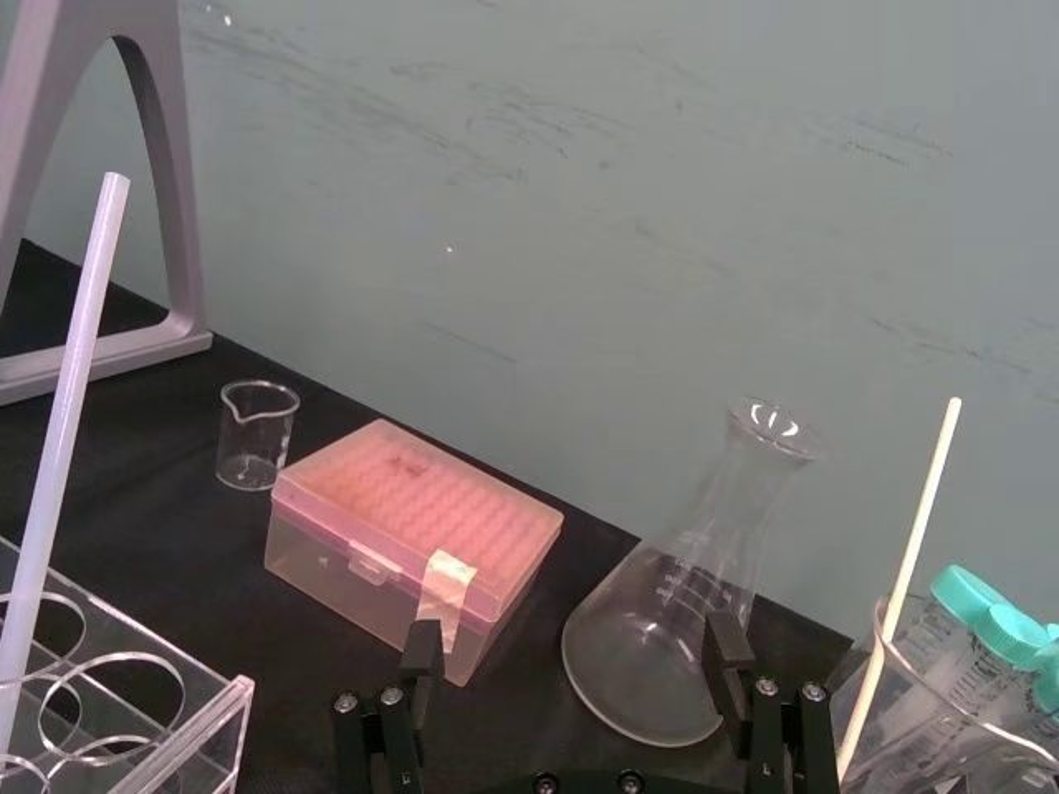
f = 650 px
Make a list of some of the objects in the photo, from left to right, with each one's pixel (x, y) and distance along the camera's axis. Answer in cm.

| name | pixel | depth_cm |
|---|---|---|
| gray plastic stand | [53, 42] | 29.4 |
| small glass beaker | [257, 416] | 32.7 |
| pink pipette tip box | [379, 520] | 28.4 |
| glass erlenmeyer flask | [631, 650] | 29.0 |
| small glass beaker | [914, 738] | 25.5 |
| centrifuge tube with teal cap | [960, 597] | 25.8 |
| centrifuge tube with teal cap | [1001, 655] | 23.3 |

